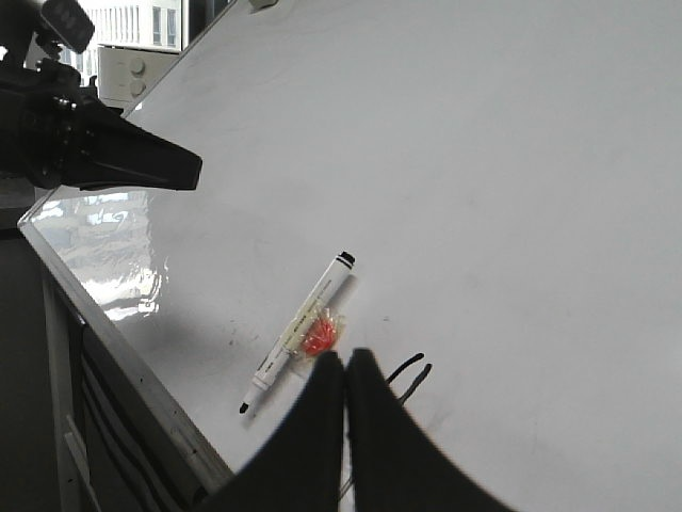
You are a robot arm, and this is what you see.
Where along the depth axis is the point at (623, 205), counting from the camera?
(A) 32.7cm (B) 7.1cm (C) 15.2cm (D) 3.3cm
(A)

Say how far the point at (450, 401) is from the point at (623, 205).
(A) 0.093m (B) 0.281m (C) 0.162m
(C)

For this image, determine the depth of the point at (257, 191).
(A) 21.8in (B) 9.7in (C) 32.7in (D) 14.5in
(A)

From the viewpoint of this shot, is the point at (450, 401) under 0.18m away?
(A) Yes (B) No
(B)

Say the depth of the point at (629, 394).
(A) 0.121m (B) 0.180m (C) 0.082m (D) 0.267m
(D)

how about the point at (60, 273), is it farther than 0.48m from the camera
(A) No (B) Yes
(B)

